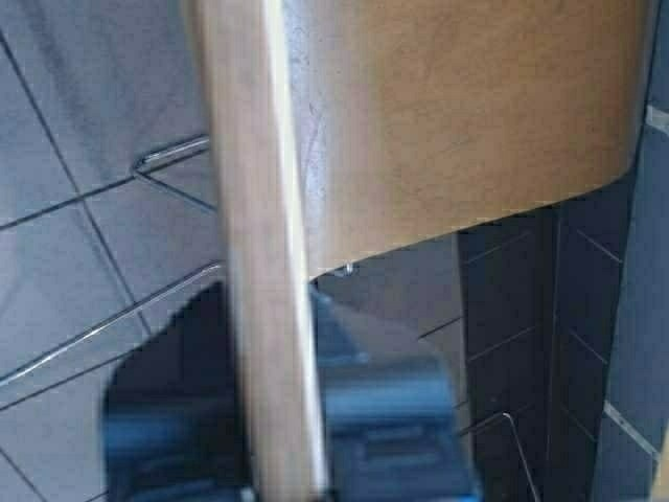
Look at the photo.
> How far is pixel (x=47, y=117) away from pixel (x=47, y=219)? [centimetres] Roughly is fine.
13 centimetres
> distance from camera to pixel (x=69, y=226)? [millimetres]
894 millimetres
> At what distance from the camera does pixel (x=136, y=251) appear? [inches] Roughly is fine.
37 inches
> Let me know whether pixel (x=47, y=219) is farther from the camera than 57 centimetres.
yes
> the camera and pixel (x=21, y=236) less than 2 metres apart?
yes
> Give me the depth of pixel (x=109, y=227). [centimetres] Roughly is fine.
92 centimetres
